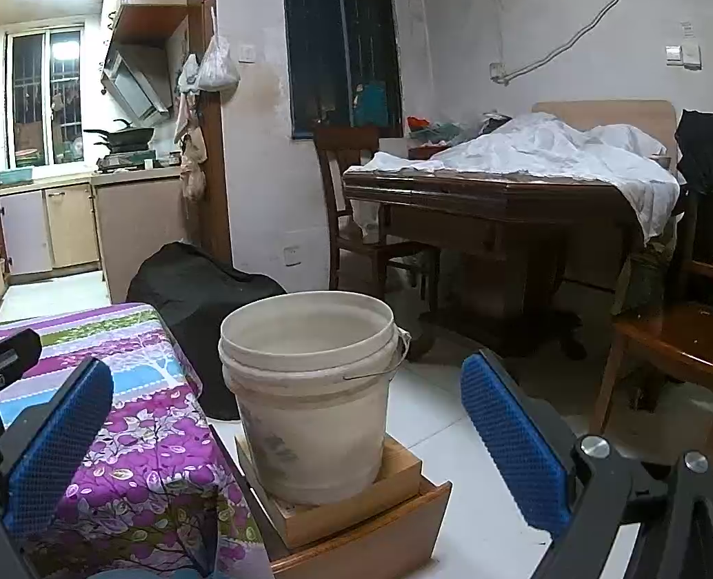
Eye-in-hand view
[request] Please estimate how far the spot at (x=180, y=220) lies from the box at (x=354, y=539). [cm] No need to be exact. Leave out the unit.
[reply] 175
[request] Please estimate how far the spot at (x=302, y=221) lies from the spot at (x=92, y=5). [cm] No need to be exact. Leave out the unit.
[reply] 278
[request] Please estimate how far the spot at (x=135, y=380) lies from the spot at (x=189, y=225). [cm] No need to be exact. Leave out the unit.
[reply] 159
